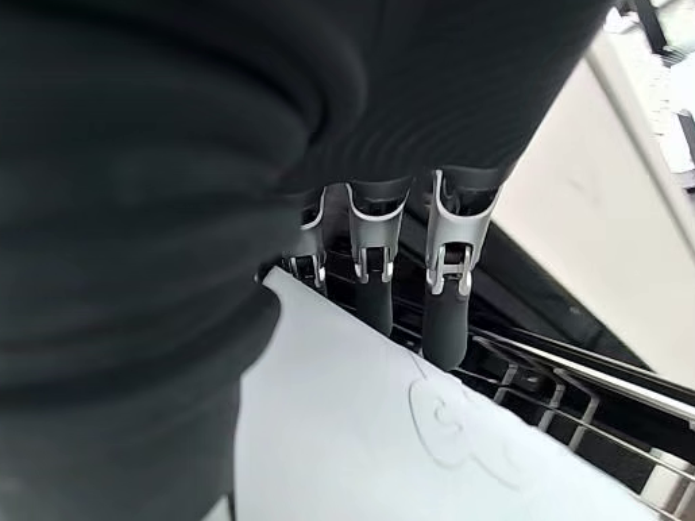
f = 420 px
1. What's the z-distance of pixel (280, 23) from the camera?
~2.0 in
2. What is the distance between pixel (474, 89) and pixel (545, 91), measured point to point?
~0.6 in
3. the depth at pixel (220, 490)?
~2.5 in
